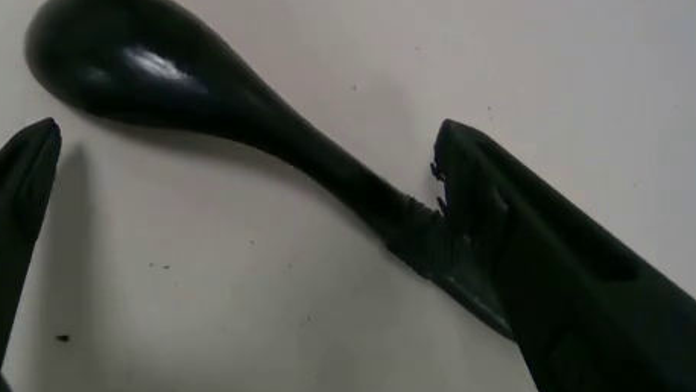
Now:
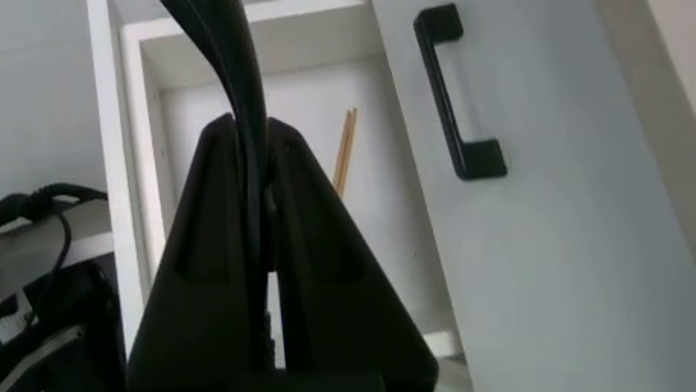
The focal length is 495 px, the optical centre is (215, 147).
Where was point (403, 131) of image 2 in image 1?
hidden
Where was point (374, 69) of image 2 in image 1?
out of view
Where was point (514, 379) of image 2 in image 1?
hidden
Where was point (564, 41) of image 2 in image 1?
out of view
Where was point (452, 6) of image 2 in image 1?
out of view
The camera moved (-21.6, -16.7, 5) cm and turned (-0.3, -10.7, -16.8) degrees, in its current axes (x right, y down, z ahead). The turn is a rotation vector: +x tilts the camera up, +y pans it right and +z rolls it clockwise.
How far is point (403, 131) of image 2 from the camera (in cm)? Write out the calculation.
In image 1: hidden, so can't triangulate
Depth ~ 55.3 cm
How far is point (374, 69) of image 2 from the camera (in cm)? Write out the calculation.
In image 1: out of view, so can't triangulate
Depth ~ 57.2 cm
